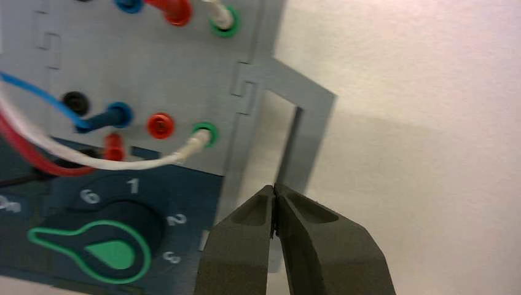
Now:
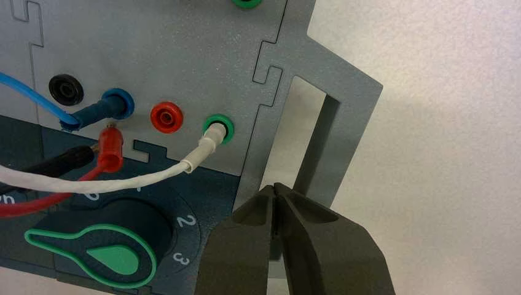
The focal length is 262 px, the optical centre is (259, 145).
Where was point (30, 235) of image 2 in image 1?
[35, 233]
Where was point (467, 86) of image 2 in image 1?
[416, 101]
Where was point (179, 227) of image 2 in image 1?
[170, 226]
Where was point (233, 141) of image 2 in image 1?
[217, 144]
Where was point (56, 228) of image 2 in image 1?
[58, 227]
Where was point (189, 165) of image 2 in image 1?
[179, 157]
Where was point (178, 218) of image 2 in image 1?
[169, 217]
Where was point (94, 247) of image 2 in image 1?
[93, 243]
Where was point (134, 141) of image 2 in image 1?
[132, 147]
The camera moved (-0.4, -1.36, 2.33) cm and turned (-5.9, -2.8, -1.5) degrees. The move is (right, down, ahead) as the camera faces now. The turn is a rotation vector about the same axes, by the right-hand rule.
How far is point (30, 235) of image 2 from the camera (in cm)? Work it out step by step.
Match in image 1: (35, 233)
Lens distortion: small
With the camera's turn undone = (35, 233) rotated by (5.9, 2.8, 1.5) degrees = (60, 196)
Shift in y = 196 - 235 = -39 px
Pixels from centre = 196 - 145 = 51 px
Depth = (focal length · move down - pixels from centre · move ahead) / shift = (262 · (-1.36) - 51 · 2.33) / (-39) = (-356.32 - 118.83) / (-39) = -475.15 / (-39) = 12.2 cm
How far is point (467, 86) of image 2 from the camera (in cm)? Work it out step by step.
Match in image 1: (416, 101)
Lens distortion: small
With the camera's turn undone = (416, 101) rotated by (5.9, 2.8, 1.5) degrees = (439, 75)
Shift in x = 439 - 467 = -28 px
Pixels from centre = 439 - 259 = 180 px
Depth = (focal length · move right - pixels from centre · move ahead) / shift = (262 · (-0.4) - 180 · 2.33) / (-28) = (-104.8 - 419.4) / (-28) = -524.2 / (-28) = 18.7 cm
